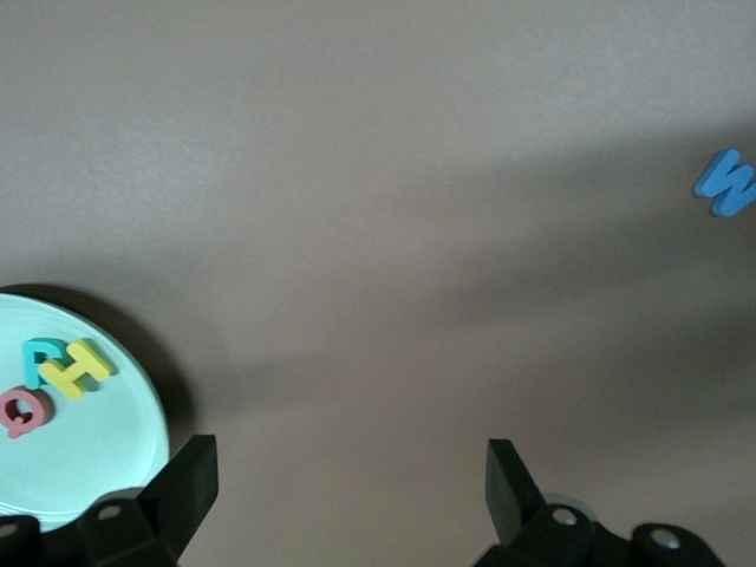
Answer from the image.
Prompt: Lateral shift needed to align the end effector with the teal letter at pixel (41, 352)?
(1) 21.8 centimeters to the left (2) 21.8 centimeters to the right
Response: 1

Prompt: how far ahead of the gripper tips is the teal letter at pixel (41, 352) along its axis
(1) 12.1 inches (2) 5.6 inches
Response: 2

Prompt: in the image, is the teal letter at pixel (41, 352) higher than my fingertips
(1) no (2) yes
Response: 2

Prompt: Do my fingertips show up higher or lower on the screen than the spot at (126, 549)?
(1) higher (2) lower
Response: 1

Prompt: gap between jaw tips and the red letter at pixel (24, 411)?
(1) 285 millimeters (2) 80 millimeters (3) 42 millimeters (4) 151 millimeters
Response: 1

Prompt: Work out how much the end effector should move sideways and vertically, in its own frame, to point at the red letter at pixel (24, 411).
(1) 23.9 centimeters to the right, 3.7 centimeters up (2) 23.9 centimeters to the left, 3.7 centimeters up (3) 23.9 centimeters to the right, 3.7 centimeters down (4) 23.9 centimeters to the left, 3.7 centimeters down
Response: 4

